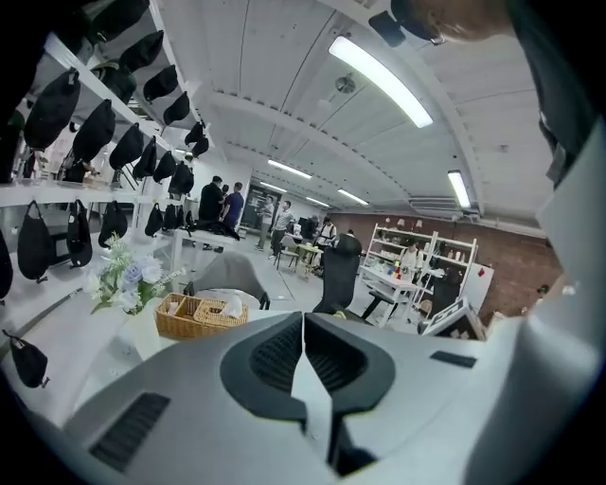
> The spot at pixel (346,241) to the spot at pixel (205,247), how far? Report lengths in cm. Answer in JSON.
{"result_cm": 344.0}
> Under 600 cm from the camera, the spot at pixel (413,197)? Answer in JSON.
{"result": true}
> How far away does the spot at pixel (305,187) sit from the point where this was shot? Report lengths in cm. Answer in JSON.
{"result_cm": 527.8}
